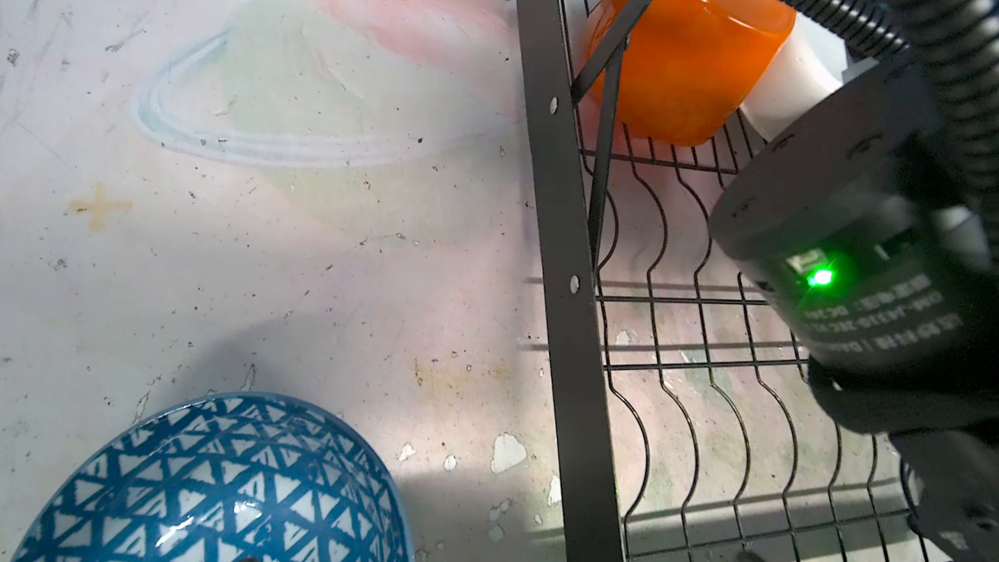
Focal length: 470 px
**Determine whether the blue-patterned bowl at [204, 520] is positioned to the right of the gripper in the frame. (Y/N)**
N

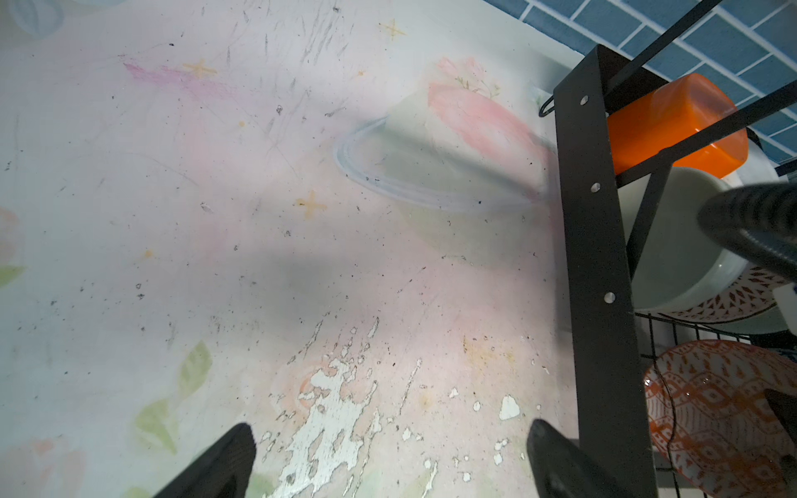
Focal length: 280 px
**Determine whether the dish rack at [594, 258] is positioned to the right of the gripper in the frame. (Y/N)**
Y

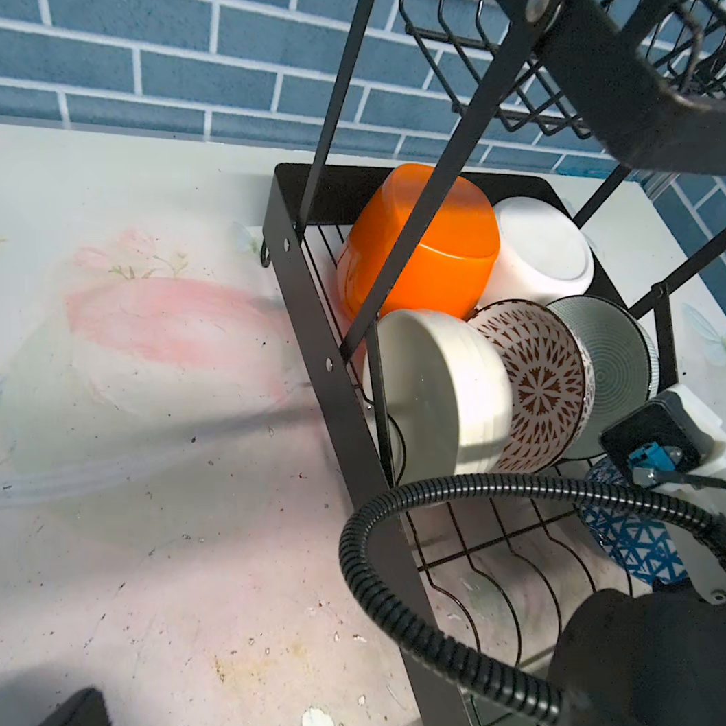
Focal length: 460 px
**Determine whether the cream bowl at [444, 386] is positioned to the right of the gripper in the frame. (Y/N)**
Y

